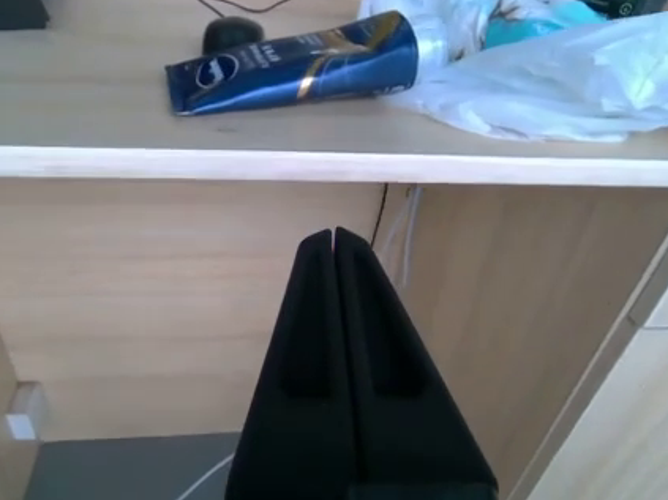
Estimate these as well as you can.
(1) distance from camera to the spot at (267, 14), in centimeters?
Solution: approximately 56.7 cm
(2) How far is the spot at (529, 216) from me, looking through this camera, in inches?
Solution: approximately 21.6 in
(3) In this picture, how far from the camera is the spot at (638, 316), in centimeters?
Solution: approximately 44.6 cm
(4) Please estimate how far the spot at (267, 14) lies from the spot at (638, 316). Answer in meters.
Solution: approximately 0.464 m
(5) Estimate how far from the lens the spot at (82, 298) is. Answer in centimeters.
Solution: approximately 86.7 cm
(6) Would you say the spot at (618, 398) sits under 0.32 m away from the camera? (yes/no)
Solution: no
